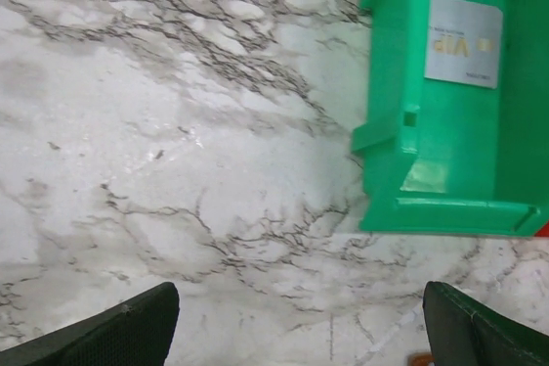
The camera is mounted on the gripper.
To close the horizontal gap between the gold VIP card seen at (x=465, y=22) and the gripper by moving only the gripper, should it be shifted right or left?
right
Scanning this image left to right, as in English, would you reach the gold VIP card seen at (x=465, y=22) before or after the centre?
after
